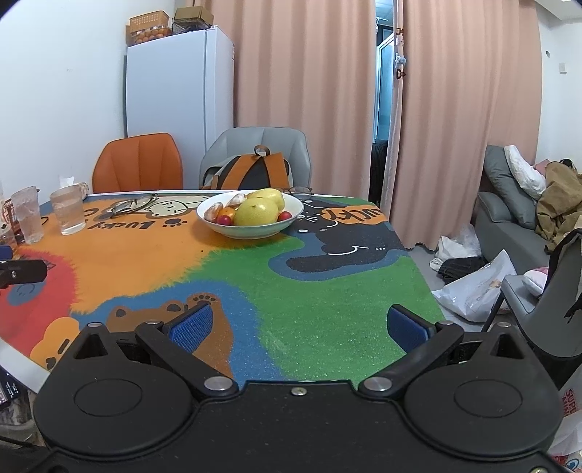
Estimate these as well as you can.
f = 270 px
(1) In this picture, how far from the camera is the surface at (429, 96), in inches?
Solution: 57.1
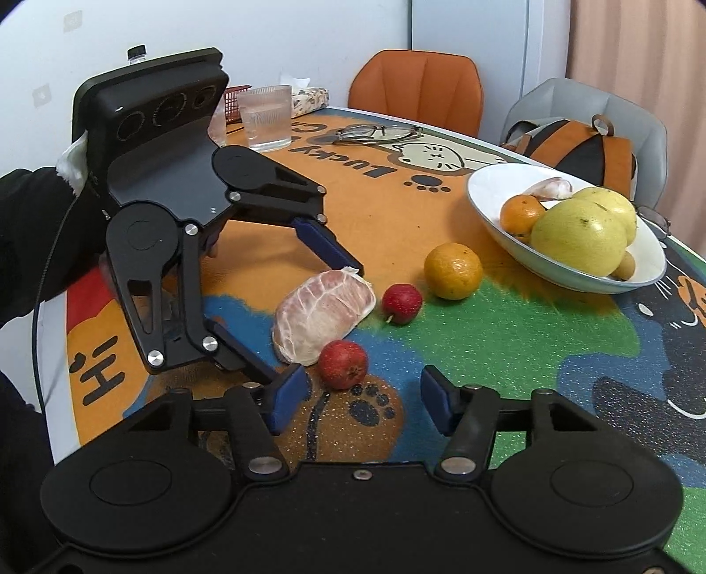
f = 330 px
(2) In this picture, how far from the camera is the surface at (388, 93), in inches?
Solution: 40.5
